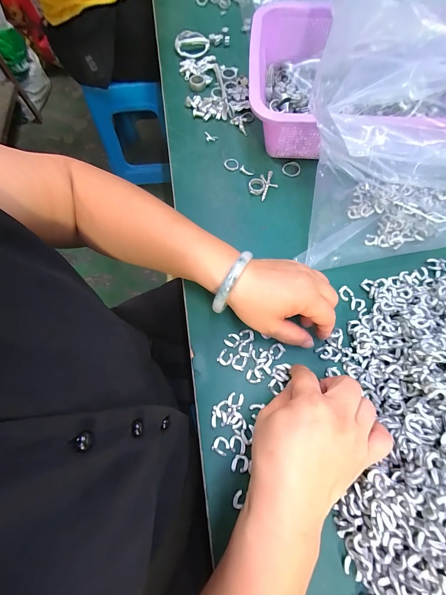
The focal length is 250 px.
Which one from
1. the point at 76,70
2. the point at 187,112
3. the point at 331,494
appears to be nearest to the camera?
the point at 331,494

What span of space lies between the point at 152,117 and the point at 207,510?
4.607 feet

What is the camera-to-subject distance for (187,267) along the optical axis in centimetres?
24.6

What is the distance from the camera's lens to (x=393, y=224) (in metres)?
0.315

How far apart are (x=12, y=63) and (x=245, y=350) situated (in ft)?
5.595

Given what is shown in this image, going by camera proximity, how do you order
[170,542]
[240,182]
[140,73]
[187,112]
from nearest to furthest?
1. [170,542]
2. [240,182]
3. [187,112]
4. [140,73]

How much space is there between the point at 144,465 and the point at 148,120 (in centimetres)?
141.0

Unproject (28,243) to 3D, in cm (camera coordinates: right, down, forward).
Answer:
(-15.1, -4.2, 19.7)

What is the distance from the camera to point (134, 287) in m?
0.457

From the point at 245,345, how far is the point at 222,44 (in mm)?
516

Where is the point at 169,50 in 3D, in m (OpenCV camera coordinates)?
(-0.093, -0.428, 0.439)

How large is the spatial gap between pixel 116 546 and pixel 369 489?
0.193 metres

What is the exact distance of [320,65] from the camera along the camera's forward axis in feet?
1.130

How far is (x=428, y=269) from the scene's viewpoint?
0.986 feet

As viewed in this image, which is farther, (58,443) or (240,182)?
(240,182)

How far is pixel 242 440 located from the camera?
0.245m

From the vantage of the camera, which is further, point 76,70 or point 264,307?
point 76,70

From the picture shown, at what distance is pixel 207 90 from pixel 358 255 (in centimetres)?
34.7

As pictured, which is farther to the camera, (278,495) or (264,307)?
(264,307)

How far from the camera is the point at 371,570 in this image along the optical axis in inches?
7.91

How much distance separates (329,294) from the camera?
0.784 ft

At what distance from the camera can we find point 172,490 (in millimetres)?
237

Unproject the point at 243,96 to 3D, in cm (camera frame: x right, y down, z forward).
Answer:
(3.2, -31.0, 39.1)
